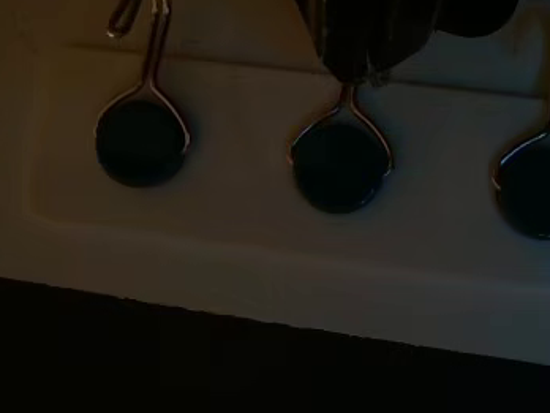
Estimate the camera's range to the point at [380, 410]. (in cm) Format: JSON
Answer: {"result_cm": 14.4}
Nearer to camera: the point at [139, 352], or the point at [482, 147]? Format: JSON
Answer: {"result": "point at [482, 147]"}
distance from camera to the point at [487, 203] (cm)? Format: JSON
Answer: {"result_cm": 13.3}
I want to know how far the point at [231, 238] is from the camera. (in cm) Format: JSON
Answer: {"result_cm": 14.4}
how far apart the point at [534, 102] and the point at [487, 203]
(in cm) Format: JSON
Answer: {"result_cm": 2.4}
the depth at the point at [203, 203] (cm)? Format: JSON
Answer: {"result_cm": 14.4}
